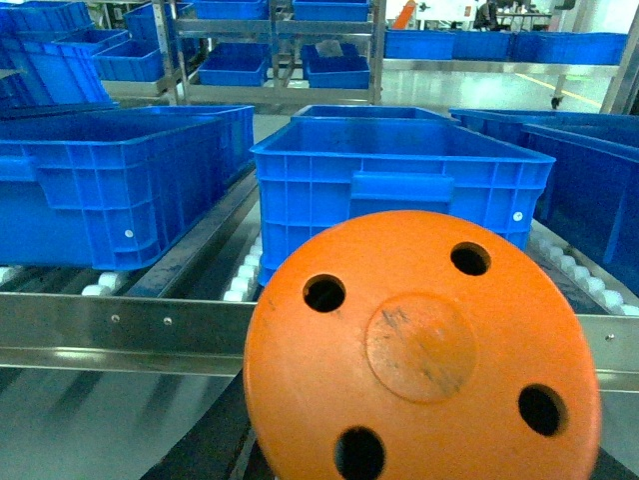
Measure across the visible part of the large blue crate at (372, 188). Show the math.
Actual size ≈ 30.7 cm
Opposite edges: (261, 204), (551, 164)
Size in pixels = √((551 - 261)² + (204 - 164)²) = 293 px
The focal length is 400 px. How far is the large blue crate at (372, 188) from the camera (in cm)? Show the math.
Depth = focal length × actual size / size in pixels = 400 × 30.7 / 293 = 41.9 cm
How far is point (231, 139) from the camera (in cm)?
101.1
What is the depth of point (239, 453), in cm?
7.1
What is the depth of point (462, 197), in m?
0.425
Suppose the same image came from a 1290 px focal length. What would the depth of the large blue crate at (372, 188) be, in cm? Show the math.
Depth = focal length × actual size / size in pixels = 1290 × 30.7 / 293 = 135.2 cm
